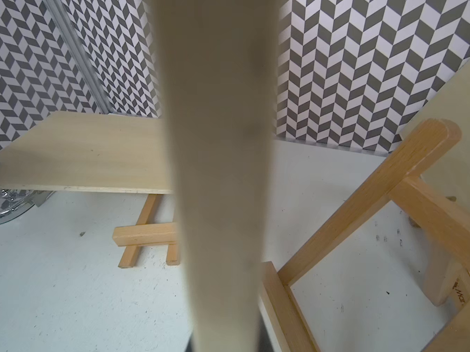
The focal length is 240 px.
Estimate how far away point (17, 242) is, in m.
0.449
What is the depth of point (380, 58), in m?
0.407
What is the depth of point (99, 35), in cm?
66.7
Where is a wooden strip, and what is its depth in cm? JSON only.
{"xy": [434, 136], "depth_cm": 15.3}
